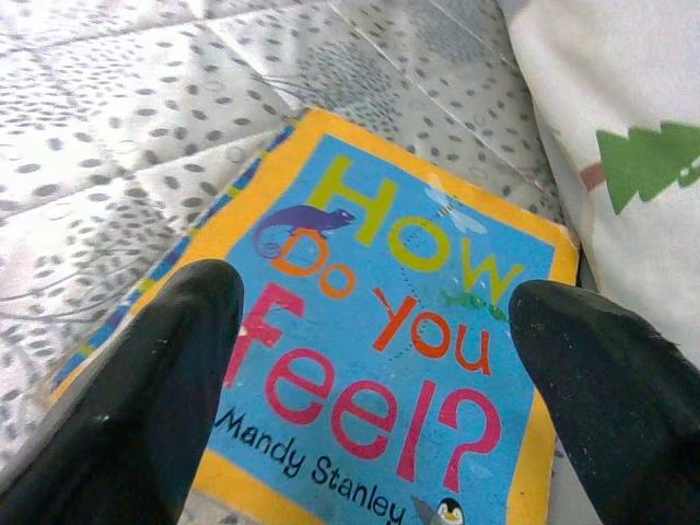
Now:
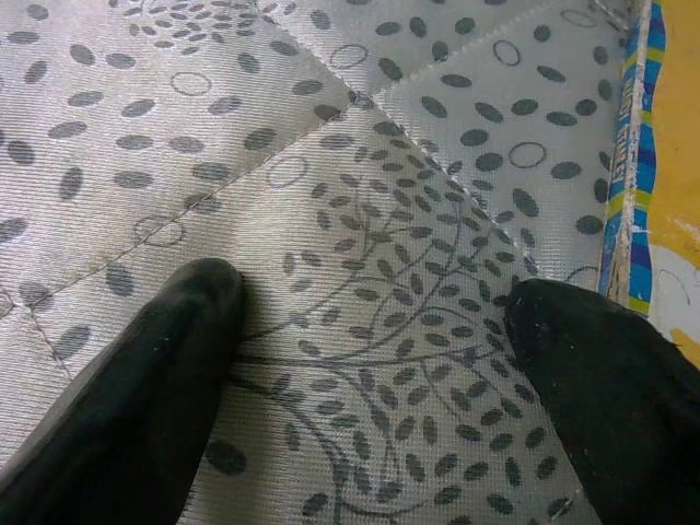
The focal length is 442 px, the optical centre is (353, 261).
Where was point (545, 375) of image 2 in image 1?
on the gripper
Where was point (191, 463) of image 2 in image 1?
on the gripper
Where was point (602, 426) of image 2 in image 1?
on the gripper
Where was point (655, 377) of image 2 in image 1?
on the gripper
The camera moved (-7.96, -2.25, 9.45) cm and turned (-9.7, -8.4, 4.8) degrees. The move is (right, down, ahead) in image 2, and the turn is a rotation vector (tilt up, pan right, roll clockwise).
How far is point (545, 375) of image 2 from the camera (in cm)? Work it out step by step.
Same point in image 1: it moves with the camera, so can't triangulate
Depth by eye ≈ 8.4 cm
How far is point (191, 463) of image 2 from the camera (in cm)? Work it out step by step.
Same point in image 1: it moves with the camera, so can't triangulate
Depth by eye ≈ 7.4 cm
